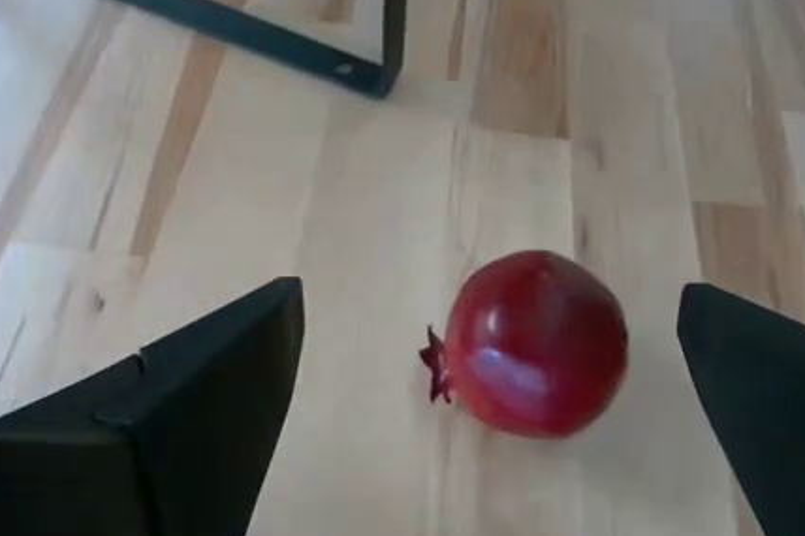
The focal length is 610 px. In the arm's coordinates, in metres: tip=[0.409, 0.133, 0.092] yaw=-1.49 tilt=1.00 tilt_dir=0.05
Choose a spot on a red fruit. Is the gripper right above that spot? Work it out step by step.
Red fruit: pixel (527, 360)
Going straight down, the gripper lands at: (471, 421)
Error right in the image ≈ 0.012 m
Error up in the image ≈ 0.009 m
Image right, in the arm's axes = (cos(yaw), sin(yaw)) = (cos(-1.49), sin(-1.49)) = (0.081, -0.997)
Image up, in the arm's axes = (-sin(yaw), cos(yaw)) = (0.997, 0.081)
Move = error right · image right + error up · image up = 0.012 · (0.081, -0.997) + 0.009 · (0.997, 0.081) = (0.010, -0.011) m
Goal = tip + move = (0.409, 0.133) + (0.010, -0.011) = (0.419, 0.122) m
Distance to move = √(0.010² + (-0.011)²) = 0.015 m
Lined up (within 0.02 m)? 0.015 < 0.02, so yes
